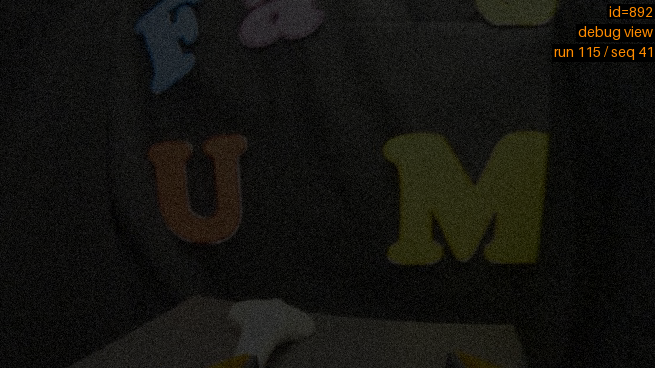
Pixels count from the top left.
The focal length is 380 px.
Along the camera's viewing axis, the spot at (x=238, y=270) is 928mm out.
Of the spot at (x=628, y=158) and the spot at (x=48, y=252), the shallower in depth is the spot at (x=628, y=158).
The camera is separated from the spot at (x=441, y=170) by 770mm.
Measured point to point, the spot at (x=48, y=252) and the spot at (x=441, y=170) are 1006mm apart.
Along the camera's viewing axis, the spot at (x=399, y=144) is 796mm out.
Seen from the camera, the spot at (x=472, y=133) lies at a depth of 746mm.
